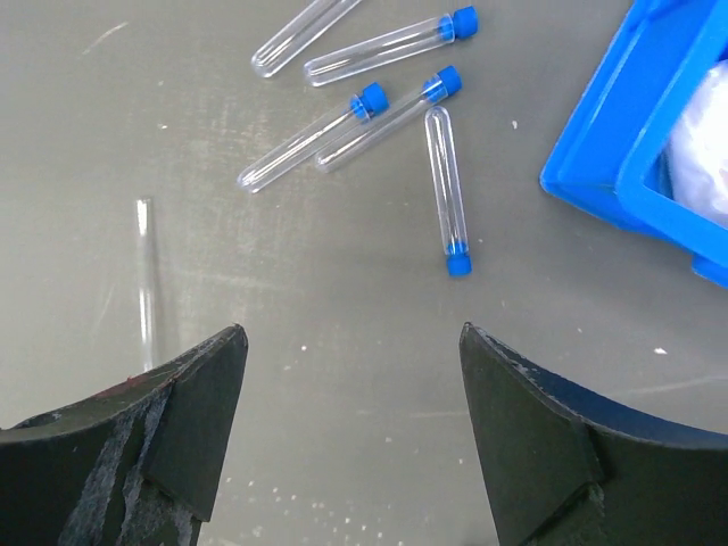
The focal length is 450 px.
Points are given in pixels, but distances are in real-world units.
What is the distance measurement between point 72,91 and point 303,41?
12.3cm

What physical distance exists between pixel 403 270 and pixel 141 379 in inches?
6.68

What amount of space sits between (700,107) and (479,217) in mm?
109

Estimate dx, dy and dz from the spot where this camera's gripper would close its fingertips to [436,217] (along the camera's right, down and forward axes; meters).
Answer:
(0.043, -0.052, 0.095)

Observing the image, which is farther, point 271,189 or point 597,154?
point 271,189

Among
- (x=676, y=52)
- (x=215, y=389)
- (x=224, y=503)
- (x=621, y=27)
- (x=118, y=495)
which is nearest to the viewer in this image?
(x=118, y=495)

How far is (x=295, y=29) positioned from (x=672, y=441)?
0.758 feet

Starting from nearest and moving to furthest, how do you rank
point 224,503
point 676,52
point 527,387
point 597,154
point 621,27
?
point 527,387 → point 676,52 → point 597,154 → point 621,27 → point 224,503

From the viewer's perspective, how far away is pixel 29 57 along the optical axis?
224mm

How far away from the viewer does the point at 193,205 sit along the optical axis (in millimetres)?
242

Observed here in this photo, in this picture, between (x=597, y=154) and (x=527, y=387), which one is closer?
(x=527, y=387)

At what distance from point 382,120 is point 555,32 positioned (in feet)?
0.319

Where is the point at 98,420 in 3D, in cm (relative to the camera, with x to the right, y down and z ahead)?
(-4.4, 2.4, 7.4)

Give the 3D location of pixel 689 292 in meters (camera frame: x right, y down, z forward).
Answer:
(0.188, 0.009, 0.254)

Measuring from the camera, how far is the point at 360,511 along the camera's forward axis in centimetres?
28.6

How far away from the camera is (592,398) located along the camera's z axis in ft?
0.289

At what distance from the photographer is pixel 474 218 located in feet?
0.800

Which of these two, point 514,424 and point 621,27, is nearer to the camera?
point 514,424

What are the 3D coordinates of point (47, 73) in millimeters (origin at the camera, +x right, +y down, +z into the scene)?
(-163, -104, 226)

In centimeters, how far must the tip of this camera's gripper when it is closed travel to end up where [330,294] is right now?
10.6

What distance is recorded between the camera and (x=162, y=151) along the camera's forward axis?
23.5 centimetres

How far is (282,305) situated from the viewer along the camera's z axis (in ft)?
0.835

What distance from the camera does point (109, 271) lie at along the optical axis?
24.9cm

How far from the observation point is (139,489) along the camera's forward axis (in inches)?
3.06

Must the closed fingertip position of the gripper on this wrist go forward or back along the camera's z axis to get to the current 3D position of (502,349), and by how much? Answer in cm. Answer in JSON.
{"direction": "back", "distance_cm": 2.9}

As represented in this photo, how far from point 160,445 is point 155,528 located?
0.60 inches

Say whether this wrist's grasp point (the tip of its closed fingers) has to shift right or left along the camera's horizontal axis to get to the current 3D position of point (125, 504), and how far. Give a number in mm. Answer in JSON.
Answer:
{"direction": "left", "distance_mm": 36}
